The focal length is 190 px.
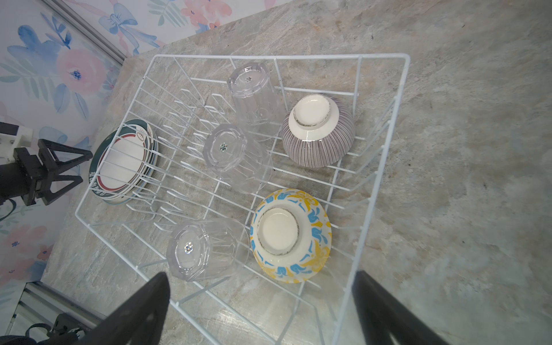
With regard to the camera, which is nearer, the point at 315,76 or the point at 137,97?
the point at 315,76

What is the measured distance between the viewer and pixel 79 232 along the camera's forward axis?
20.36 inches

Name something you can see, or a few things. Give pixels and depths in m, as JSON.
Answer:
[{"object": "dish rack", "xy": [298, 57], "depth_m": 0.266}]

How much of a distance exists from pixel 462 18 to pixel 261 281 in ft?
1.62

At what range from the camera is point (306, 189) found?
1.042 feet

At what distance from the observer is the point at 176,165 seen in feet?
1.48

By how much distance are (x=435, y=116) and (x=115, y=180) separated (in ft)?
2.13

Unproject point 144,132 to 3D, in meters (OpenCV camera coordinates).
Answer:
(-0.290, -0.094, 0.483)

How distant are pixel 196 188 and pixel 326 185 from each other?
0.859 feet

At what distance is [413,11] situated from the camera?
0.34m

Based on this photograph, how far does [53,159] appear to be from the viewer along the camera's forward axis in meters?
0.36

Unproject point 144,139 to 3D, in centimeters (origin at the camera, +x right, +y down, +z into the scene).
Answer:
(-29.0, -7.8, 48.3)

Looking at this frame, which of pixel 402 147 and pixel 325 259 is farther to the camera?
pixel 402 147

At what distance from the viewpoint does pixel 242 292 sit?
0.31m

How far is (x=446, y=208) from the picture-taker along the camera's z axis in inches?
9.54

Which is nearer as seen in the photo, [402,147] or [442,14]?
[402,147]

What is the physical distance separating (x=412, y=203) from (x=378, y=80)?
0.638 ft

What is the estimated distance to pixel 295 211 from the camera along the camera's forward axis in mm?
239
